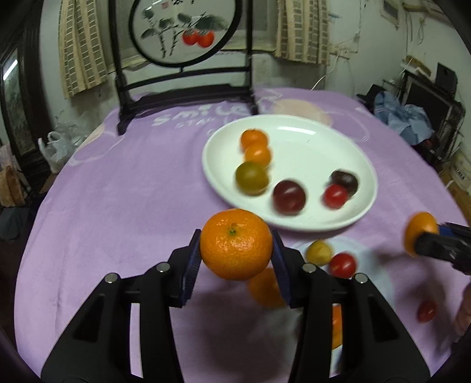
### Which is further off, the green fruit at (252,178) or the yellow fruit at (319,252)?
The green fruit

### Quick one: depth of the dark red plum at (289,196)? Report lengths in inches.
~7.0 inches

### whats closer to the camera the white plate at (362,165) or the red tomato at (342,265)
The red tomato

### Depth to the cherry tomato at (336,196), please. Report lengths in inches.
~7.4 inches

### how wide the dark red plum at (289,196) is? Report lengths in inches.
~1.4 inches

